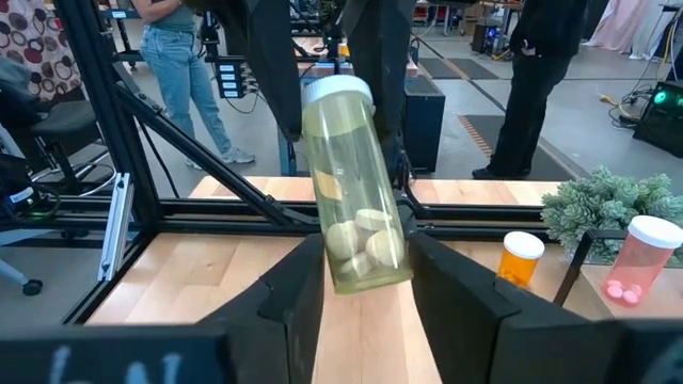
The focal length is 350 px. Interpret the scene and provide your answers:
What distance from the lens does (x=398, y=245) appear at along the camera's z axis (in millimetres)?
96

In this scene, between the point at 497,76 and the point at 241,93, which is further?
the point at 497,76

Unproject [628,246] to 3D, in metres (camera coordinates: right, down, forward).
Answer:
(0.192, 0.039, 0.228)

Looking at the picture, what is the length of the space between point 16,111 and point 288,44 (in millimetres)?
2211

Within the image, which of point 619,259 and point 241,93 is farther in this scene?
point 241,93

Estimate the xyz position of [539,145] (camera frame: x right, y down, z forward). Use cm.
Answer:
(165.8, -36.5, 286.8)

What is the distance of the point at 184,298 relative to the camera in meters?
0.438

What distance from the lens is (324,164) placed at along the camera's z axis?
10.4cm

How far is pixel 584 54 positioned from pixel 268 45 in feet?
22.147

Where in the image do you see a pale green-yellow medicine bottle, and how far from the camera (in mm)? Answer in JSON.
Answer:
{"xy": [352, 203], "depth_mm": 99}

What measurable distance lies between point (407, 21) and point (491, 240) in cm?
47.9

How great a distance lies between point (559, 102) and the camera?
381.6 centimetres

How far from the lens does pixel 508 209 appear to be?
56.3 centimetres

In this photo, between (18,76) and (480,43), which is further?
(480,43)

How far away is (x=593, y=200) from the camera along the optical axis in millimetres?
414

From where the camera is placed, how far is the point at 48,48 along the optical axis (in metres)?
2.214

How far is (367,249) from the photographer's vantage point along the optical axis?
0.094 m

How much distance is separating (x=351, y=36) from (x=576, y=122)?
157.70 inches
